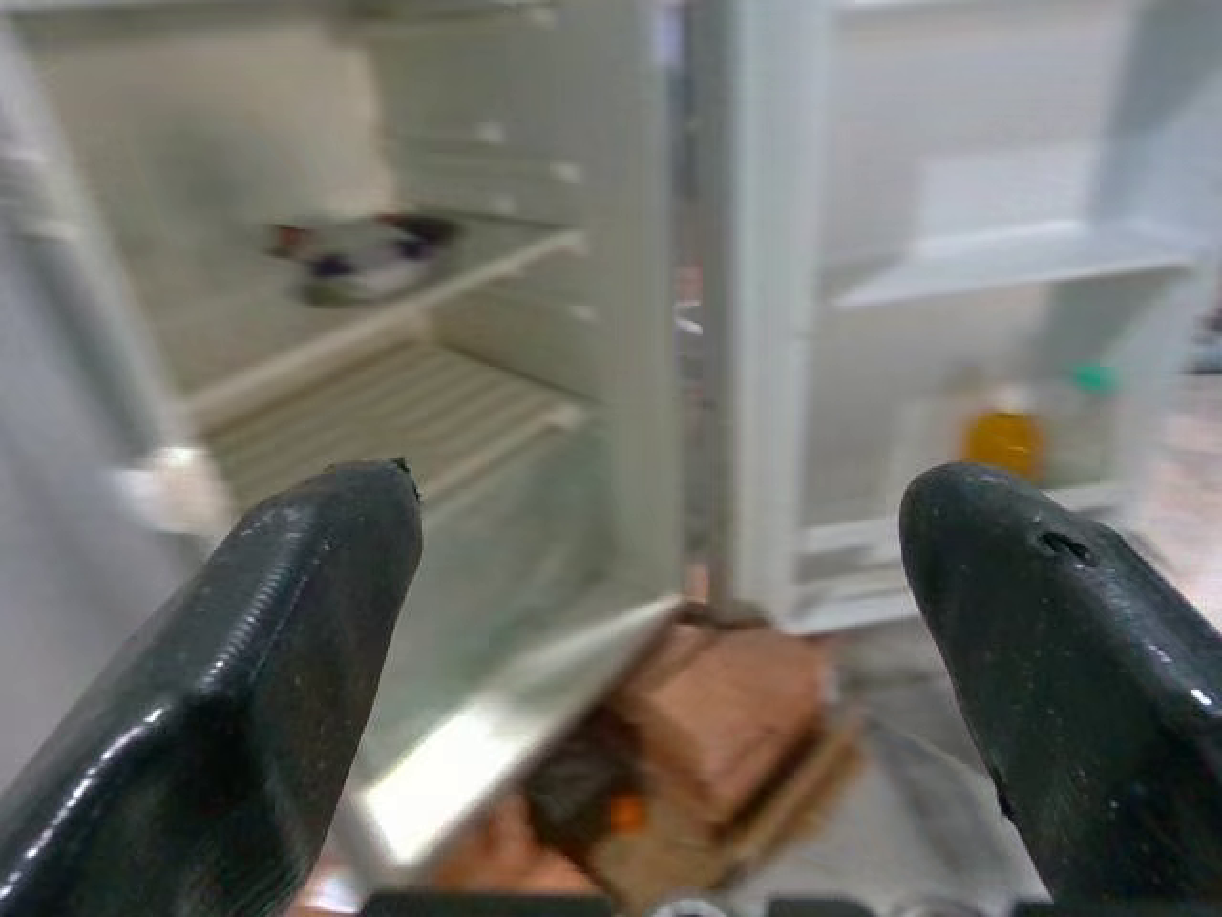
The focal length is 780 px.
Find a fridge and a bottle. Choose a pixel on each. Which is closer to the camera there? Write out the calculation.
Fridge: pixel (913, 199), depth ≈ 61.4 cm
Bottle: pixel (1003, 438), depth ≈ 72.1 cm
Compare the depths: 61.4 < 72.1
Answer: fridge
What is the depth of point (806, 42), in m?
0.466
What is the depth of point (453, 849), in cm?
66.7
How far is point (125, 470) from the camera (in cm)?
37.3
